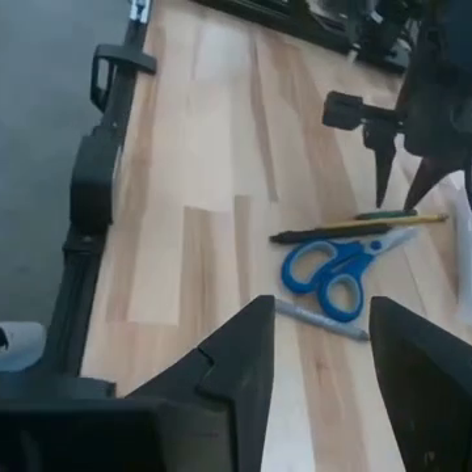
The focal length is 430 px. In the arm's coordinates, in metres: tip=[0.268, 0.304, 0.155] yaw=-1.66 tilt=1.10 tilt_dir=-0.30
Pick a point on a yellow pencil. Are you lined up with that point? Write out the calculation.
Yellow pencil: at (434, 218)
Where the gripper would land, going straight down: (181, 460)
Offset right in the picture: about 0.248 m
Offset up in the picture: about 0.271 m
Picture right, in the arm's axes = (cos(yaw), sin(yaw)) = (cos(-1.66), sin(-1.66)) = (-0.089, -0.996)
Picture up, in the arm's axes = (-sin(yaw), cos(yaw)) = (0.996, -0.089)
Move = offset right * picture right + offset up * picture up = 0.248 * (-0.089, -0.996) + 0.271 * (0.996, -0.089) = (0.248, -0.271) m
New position = tip + move = (0.268, 0.304) + (0.248, -0.271) = (0.516, 0.033) m
Length of the move = sqrt(0.248^2 + (-0.271)^2) = 0.367 m
Lined up (within 0.02 m)? 0.367 >= 0.02, so no
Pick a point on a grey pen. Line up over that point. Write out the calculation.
Grey pen: at (348, 329)
Where the gripper would land, going straight down: (181, 460)
Offset right in the picture: about 0.114 m
Offset up in the picture: about 0.102 m
Picture right, in the arm's axes = (cos(yaw), sin(yaw)) = (cos(-1.66), sin(-1.66)) = (-0.089, -0.996)
Picture up, in the arm's axes = (-sin(yaw), cos(yaw)) = (0.996, -0.089)
Move = offset right * picture right + offset up * picture up = 0.114 * (-0.089, -0.996) + 0.102 * (0.996, -0.089) = (0.091, -0.123) m
New position = tip + move = (0.268, 0.304) + (0.091, -0.123) = (0.359, 0.181) m
Length of the move = sqrt(0.091^2 + (-0.123)^2) = 0.153 m
Already lined up (within 0.02 m)? 0.153 >= 0.02, so no
